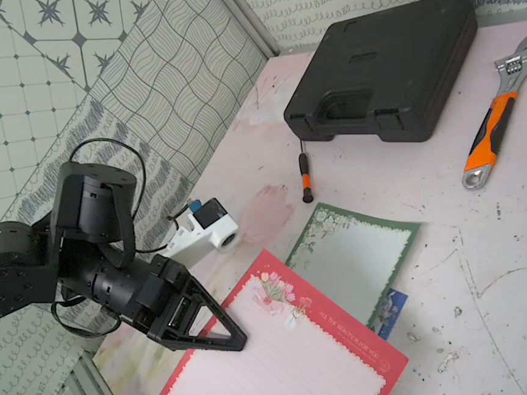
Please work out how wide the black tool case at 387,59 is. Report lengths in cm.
24.8 cm.
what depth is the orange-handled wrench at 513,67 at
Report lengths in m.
0.479 m.
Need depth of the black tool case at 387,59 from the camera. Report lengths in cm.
54.5 cm.
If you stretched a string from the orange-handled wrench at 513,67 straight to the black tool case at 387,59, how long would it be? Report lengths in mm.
147 mm.
